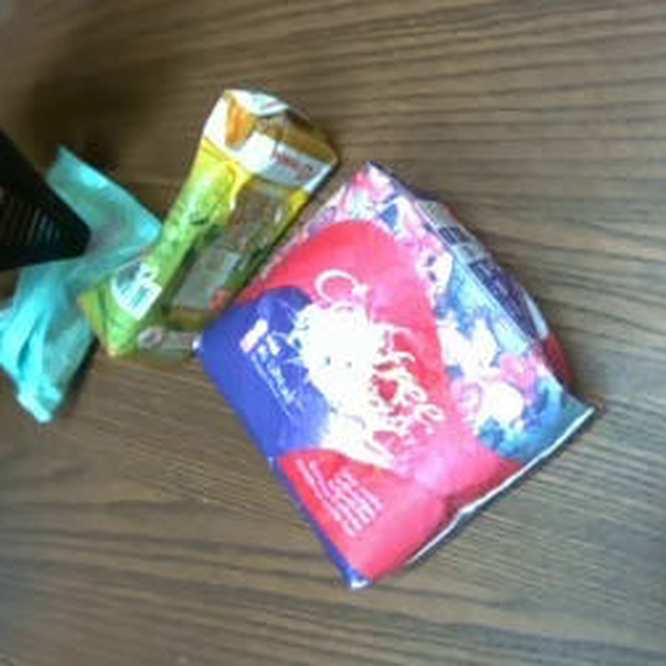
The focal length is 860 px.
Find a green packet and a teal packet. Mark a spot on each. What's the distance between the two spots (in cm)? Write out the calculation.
Green packet: at (262, 165), depth ≈ 38.0 cm
Teal packet: at (30, 331), depth ≈ 45.1 cm
Offset across the image ≈ 15.0 cm
Depth offset = 45.1 - 38.0 = 7.1 cm
Distance = sqrt(offset across the image^2 + depth offset^2) = sqrt(15.0^2 + 7.1^2) = 16.6 cm
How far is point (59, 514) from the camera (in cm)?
48.0
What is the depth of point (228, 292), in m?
0.419
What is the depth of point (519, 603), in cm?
36.6
